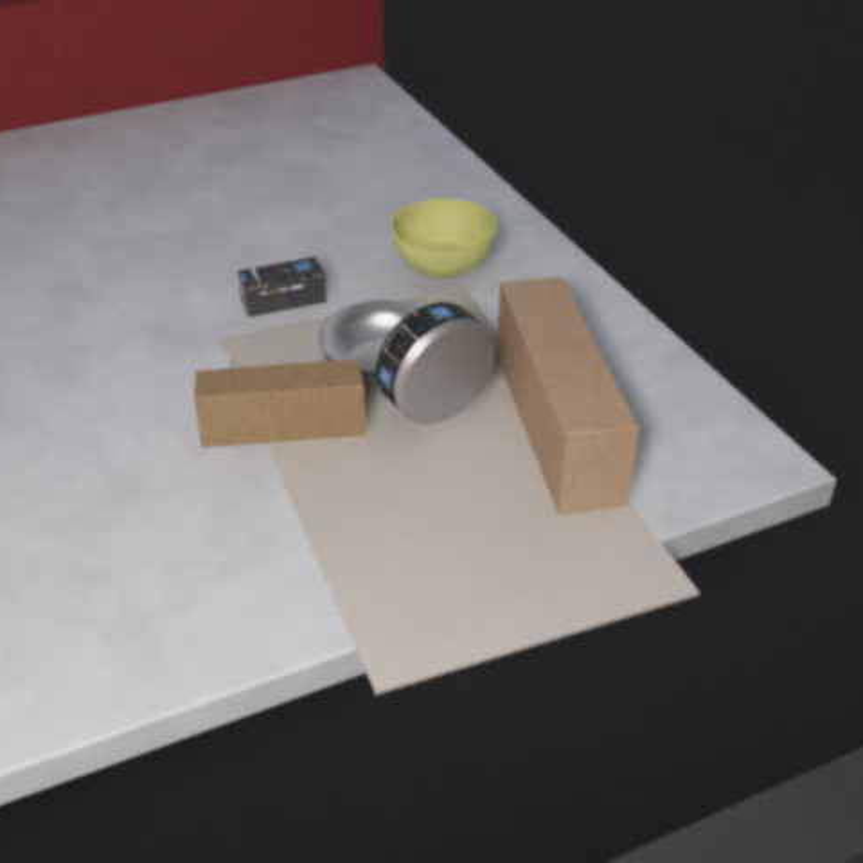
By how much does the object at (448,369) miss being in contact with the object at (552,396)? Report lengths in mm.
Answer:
14 millimeters
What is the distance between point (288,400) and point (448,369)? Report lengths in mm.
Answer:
113 millimeters
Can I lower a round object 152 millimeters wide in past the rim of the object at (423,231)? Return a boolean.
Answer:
false
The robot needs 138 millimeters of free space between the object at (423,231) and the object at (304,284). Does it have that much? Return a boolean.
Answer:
false
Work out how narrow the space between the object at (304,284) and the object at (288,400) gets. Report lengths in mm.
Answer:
133 millimeters
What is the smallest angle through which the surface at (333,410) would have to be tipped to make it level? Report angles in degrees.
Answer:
90°
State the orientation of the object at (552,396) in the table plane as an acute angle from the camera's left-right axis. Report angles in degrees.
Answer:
79°
